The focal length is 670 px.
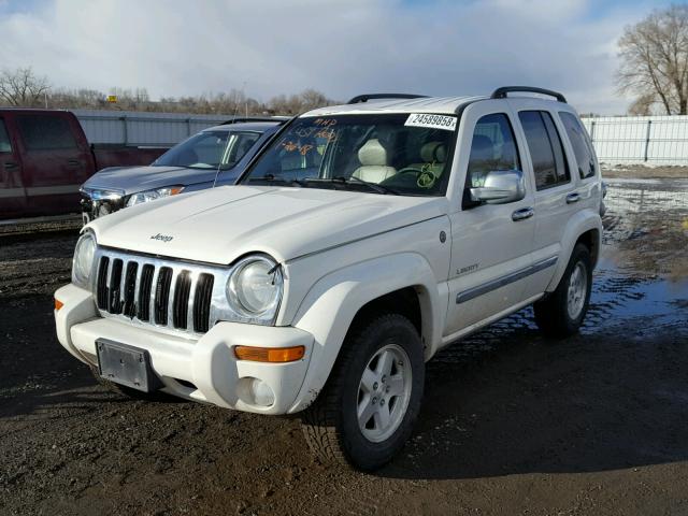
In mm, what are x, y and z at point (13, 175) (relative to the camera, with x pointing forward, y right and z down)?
(9594, -4703, -1170)

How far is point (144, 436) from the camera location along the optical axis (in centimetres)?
387

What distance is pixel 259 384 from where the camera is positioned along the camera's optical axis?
302 centimetres

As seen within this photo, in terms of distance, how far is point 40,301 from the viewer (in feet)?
21.4

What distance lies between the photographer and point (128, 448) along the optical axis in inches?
146

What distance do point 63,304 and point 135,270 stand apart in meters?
0.53

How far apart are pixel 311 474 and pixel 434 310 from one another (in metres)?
1.10

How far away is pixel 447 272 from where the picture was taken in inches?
152

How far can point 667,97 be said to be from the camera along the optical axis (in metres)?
55.9

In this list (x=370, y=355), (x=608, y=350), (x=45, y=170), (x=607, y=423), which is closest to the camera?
(x=370, y=355)

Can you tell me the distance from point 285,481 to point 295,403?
0.64m

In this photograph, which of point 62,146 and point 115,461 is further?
point 62,146

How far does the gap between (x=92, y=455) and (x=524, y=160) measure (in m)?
3.37

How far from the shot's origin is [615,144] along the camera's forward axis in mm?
33281

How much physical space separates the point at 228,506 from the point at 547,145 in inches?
141

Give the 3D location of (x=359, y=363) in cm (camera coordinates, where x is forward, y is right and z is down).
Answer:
(322, 7, 51)

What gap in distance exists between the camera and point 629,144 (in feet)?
108

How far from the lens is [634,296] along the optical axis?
7.16m

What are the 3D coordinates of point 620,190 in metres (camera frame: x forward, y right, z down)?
(19.66, 8.07, -1.96)

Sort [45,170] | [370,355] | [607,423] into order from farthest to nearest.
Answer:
[45,170], [607,423], [370,355]

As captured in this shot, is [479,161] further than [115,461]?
Yes

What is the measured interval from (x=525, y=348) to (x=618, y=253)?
16.1 feet

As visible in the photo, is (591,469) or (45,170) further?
(45,170)
